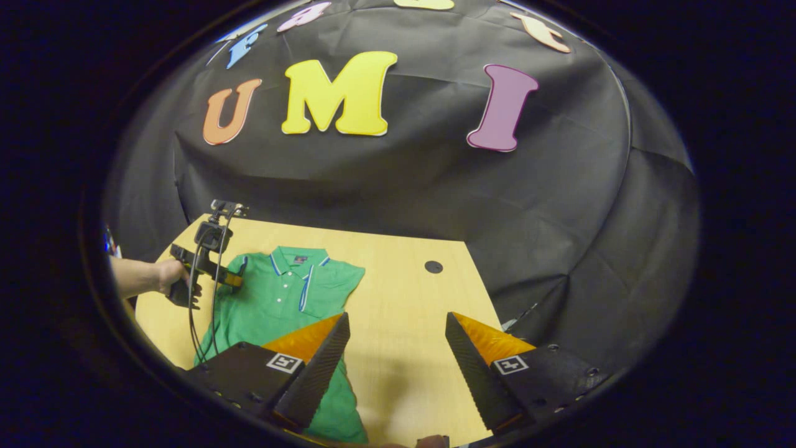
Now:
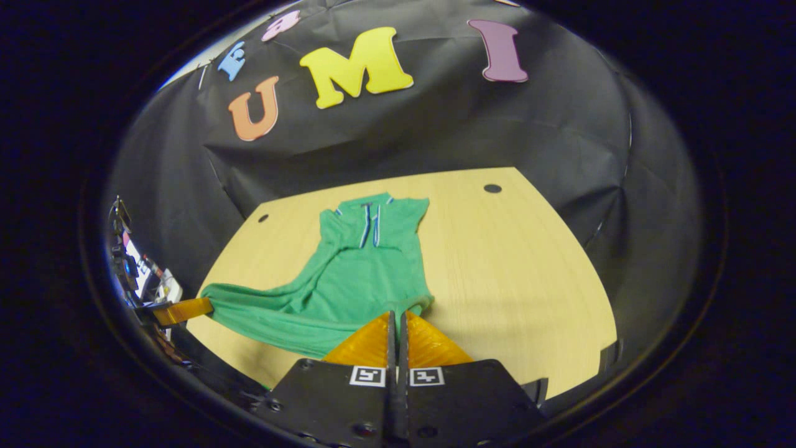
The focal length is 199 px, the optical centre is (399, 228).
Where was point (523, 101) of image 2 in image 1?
[498, 174]
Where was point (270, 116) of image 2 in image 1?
[236, 124]
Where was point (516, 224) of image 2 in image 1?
[446, 313]
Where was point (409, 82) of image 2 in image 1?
[382, 129]
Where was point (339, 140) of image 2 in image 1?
[293, 175]
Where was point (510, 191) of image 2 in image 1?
[450, 274]
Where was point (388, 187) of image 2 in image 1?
[329, 242]
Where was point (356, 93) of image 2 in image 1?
[323, 127]
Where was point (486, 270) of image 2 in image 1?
[403, 361]
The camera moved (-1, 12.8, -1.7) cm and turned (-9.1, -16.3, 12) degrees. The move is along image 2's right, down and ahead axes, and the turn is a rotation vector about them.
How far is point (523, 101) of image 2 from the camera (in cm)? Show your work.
Match in image 1: (498, 174)
Lens distortion: too large to triangulate
Depth by eye ≈ 40.1 cm
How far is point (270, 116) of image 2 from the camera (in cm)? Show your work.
Match in image 1: (236, 124)
Lens distortion: too large to triangulate
Depth by eye ≈ 54.9 cm
